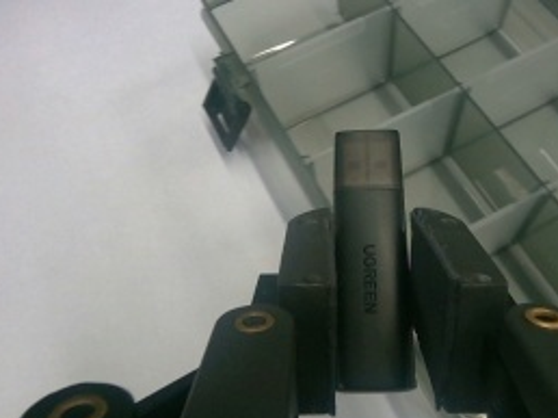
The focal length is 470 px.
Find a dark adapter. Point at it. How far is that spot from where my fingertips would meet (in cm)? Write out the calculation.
Where the fingertips would meet: at (375, 287), depth ≈ 11.2 cm
Dark adapter: at (373, 265), depth ≈ 9.7 cm
Forward = object depth − fingertip depth = 9.7 − 11.2 = -1.5 cm
Right of the fingertips ≈ -0.2 cm
Down from the fingertips ≈ -0.5 cm
Straight-line distance = √(forward² + right² + down²) = √((-1.5)² + (-0.2)² + (-0.5)²) = 1.6 cm
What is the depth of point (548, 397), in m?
0.059
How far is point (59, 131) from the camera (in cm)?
22.3
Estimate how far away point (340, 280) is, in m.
0.097
